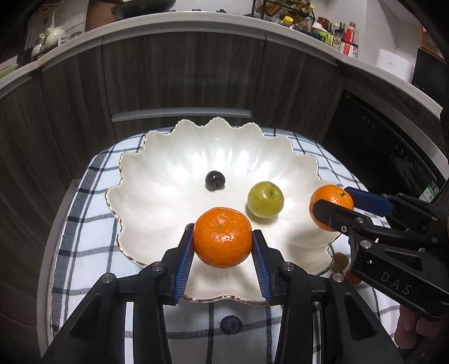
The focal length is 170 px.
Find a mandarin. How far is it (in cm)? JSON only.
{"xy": [222, 237], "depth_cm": 10.4}
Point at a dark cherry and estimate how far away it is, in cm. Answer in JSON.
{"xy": [214, 179], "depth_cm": 24.6}
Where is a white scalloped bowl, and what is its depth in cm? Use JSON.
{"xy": [157, 202], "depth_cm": 22.1}
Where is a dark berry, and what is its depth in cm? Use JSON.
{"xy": [230, 324], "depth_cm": 13.0}
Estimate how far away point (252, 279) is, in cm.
16.3
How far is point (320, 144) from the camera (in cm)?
77.3
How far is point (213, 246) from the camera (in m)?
0.102
